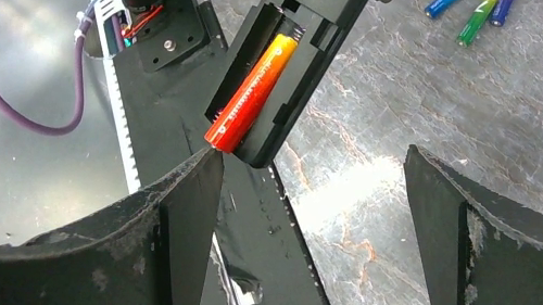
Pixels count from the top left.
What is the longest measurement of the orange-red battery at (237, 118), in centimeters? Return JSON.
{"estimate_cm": 4.4}
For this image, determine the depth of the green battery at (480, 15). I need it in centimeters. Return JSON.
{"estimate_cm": 30.9}
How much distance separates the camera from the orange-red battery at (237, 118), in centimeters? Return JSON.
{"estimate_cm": 13.5}
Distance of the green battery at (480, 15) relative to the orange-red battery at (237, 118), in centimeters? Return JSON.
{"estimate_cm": 23.7}
